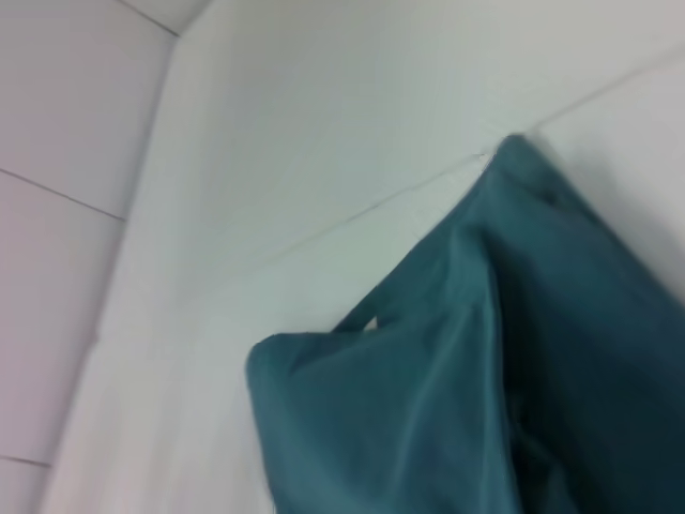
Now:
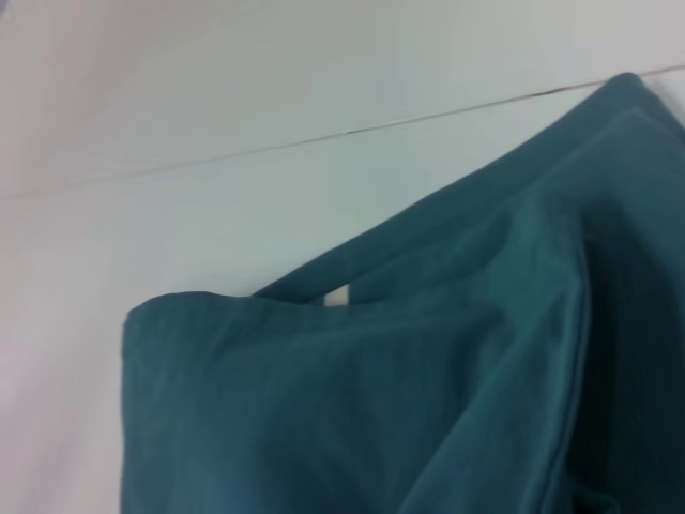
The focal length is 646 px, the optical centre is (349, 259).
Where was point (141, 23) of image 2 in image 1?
[231, 157]
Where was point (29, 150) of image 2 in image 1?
[178, 268]
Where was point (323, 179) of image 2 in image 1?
[356, 245]
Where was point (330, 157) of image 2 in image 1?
[358, 229]
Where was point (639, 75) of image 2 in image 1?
[523, 132]
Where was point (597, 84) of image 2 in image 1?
[502, 142]
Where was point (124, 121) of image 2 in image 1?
[233, 233]
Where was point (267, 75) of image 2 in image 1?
[313, 179]
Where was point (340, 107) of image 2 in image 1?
[360, 192]
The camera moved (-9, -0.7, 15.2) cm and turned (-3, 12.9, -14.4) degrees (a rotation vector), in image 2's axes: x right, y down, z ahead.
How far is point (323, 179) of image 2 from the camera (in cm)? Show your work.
Match in image 1: (356, 245)
Lens distortion: small
With the camera's turn undone = (356, 245) rotated by (3, -12.9, 14.4) degrees = (217, 194)
Shift in x = 217 − 323 = -106 px
Pixels from centre = 217 − 349 = -132 px
Depth = (focal length × move right − pixels from centre × move ahead) / shift = (646 × (-9) − (-132) × 15.2) / (-106) = (-5814 − (-2006.4)) / (-106) = -3807.6 / (-106) = 35.9 cm
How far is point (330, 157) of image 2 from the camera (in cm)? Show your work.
Match in image 1: (358, 229)
Lens distortion: small
With the camera's turn undone = (358, 229) rotated by (3, -12.9, 14.4) degrees = (224, 179)
Shift in x = 224 − 330 = -106 px
Pixels from centre = 224 − 349 = -125 px
Depth = (focal length × move right − pixels from centre × move ahead) / shift = (646 × (-9) − (-125) × 15.2) / (-106) = (-5814 − (-1900)) / (-106) = -3914 / (-106) = 36.9 cm
